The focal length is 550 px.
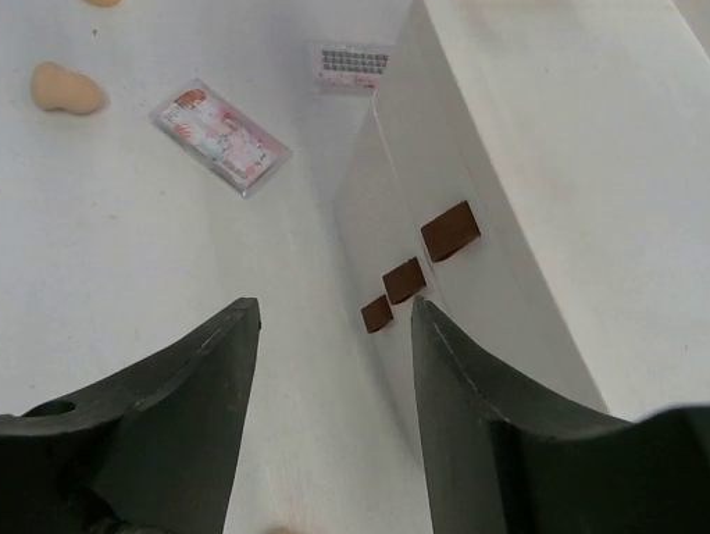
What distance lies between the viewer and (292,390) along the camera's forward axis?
0.43 meters

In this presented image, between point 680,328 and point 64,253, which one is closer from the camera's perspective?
point 680,328

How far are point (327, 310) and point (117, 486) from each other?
0.40 m

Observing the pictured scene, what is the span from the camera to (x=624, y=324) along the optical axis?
0.24 metres

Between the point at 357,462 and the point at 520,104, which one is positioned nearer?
the point at 520,104

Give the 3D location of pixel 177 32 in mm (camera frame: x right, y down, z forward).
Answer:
(-178, -234, 536)

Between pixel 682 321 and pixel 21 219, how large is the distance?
464 millimetres

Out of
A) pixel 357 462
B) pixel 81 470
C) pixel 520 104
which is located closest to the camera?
pixel 81 470

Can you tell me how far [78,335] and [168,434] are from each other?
38.0 centimetres

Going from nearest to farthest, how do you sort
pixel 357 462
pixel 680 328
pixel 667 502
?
pixel 667 502 < pixel 680 328 < pixel 357 462

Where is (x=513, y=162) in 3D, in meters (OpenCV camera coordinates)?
(0.073, -0.048, 0.249)

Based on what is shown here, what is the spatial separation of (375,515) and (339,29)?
477mm

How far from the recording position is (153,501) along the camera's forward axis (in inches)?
2.97

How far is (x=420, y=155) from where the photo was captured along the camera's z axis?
313 millimetres

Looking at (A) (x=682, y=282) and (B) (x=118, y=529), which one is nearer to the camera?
(B) (x=118, y=529)

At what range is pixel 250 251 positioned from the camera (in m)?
0.47

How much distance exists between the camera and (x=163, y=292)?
43.9cm

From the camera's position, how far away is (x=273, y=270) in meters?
0.47

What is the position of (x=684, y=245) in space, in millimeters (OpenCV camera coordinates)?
(161, -11, 262)

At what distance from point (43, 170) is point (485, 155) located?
1.255ft

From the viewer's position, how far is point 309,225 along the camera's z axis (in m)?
0.49

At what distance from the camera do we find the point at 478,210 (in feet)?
0.87

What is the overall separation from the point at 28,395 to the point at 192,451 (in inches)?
14.50
